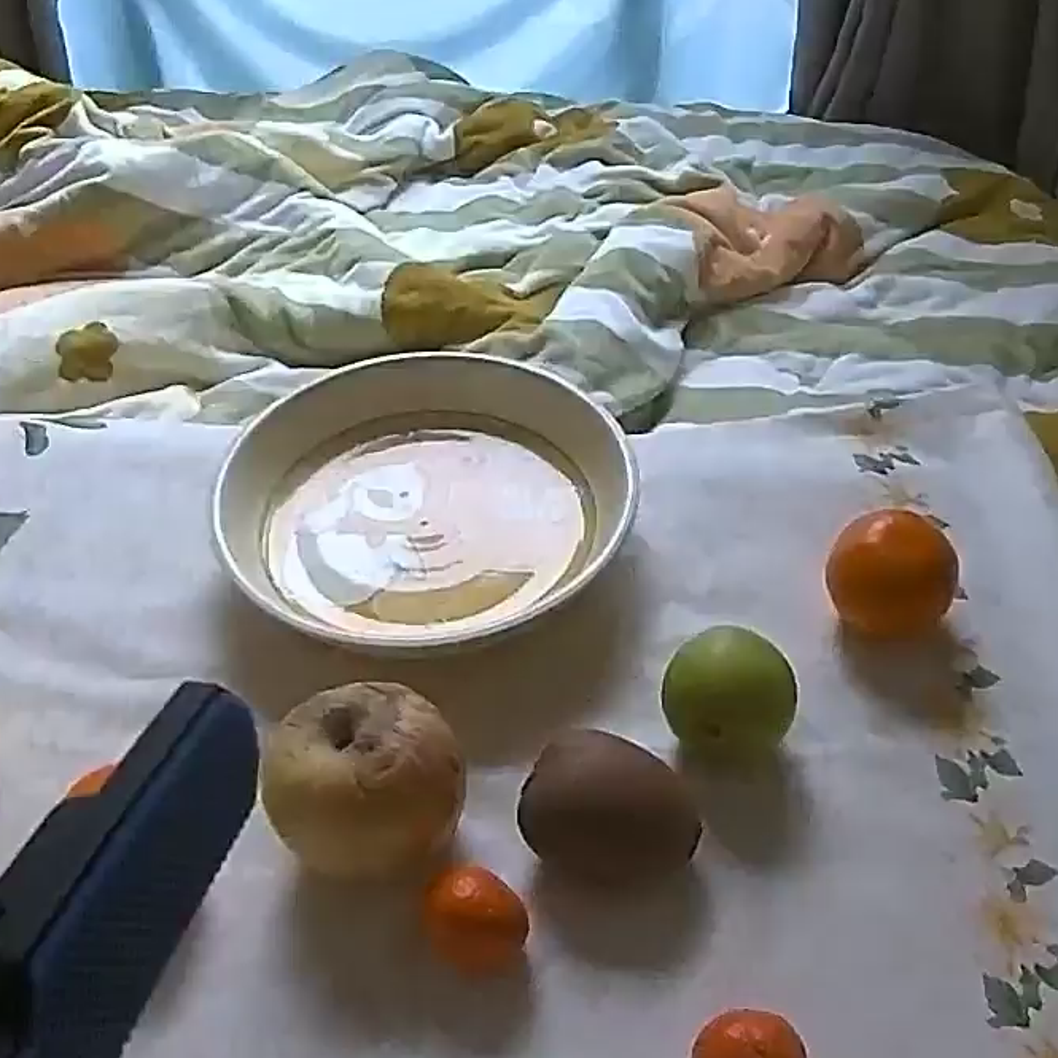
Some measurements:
**Question:** If the photo were rotated 360 degrees, which side would the small orange seen at (894, 571) end up on, left or right?
**Answer:** right

**Question:** If this photo were rotated 180 degrees, which would then sit nearer the bottom edge, the brown kiwi seen at (602, 809) or the small orange seen at (894, 571)?
**Answer:** the small orange

**Question:** Would a line sliding down from the top of the photo reach the small orange seen at (894, 571) before the brown kiwi seen at (602, 809)?
**Answer:** yes

**Question:** Seen by the camera, which item is not farther right, the small orange seen at (894, 571) or the brown kiwi seen at (602, 809)?
**Answer:** the brown kiwi

